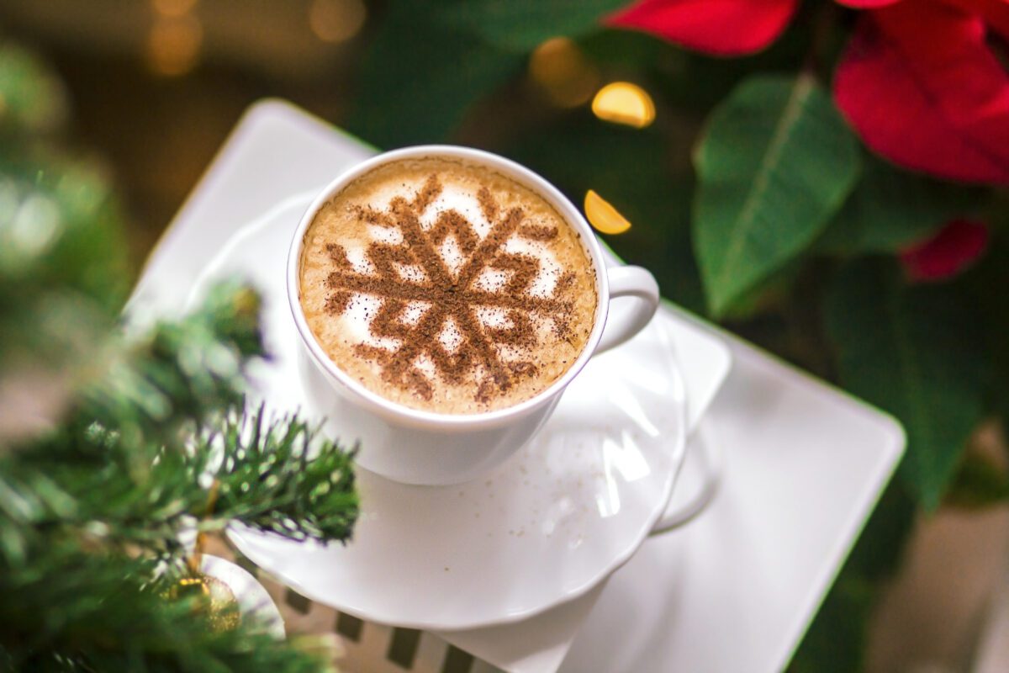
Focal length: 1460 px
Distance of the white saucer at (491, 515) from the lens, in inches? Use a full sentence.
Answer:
Seen from the camera, the white saucer at (491, 515) lies at a depth of 17.9 in.
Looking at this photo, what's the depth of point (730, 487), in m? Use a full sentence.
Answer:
Relative to the camera, point (730, 487) sits at a depth of 0.539 m.
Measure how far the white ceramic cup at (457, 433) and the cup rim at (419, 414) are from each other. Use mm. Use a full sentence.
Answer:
The distance of the white ceramic cup at (457, 433) from the cup rim at (419, 414) is about 13 mm.
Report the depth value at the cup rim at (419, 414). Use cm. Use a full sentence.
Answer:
In camera coordinates, the cup rim at (419, 414) has a depth of 40.5 cm.
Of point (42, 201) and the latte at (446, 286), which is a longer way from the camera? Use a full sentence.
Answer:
From the camera's viewpoint, the farther of point (42, 201) and the latte at (446, 286) is the latte at (446, 286).
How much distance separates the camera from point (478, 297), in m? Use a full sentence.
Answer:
Looking through the camera, point (478, 297) is about 0.436 m away.
